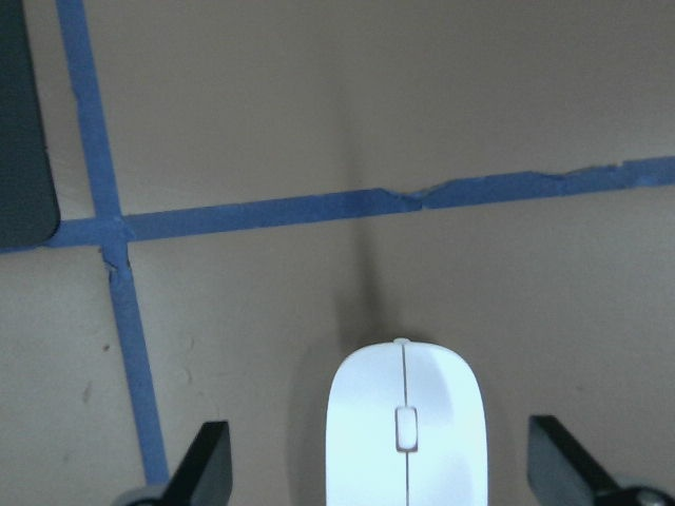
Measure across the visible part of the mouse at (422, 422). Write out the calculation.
True size ≈ 5.6 cm
Edge pixels: (326, 422), (484, 422)
Size in the image = 484 - 326 = 158 px
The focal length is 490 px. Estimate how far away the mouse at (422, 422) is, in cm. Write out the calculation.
Depth = focal length × true size / size in the image = 490 × 5.6 / 158 = 17.4 cm
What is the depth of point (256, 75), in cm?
17.3
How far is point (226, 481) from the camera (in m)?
0.140
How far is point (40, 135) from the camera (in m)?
0.179
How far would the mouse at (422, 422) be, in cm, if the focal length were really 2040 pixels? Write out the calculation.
Depth = focal length × true size / size in the image = 2040 × 5.6 / 158 = 72.3 cm
